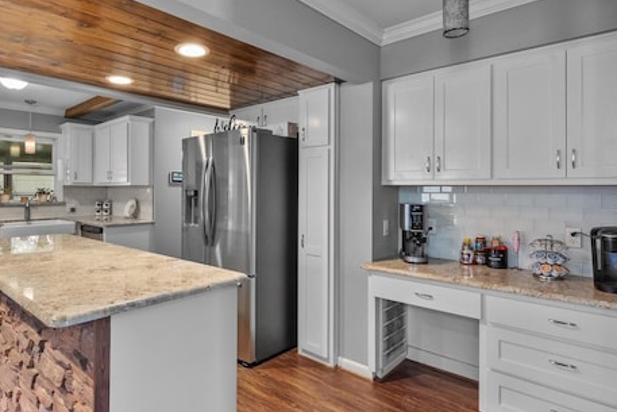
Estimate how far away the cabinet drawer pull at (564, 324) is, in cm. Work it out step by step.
Edge pixels: (548, 321), (577, 326)
Physical size ≈ 15.3 cm
Size in the image = sqrt((577 - 548)^2 + (326 - 321)^2) = 29 px
Focal length ≈ 390 px
Distance from the camera = focal length * physical size / size in the image = 390 * 15.3 / 29 = 205.8 cm
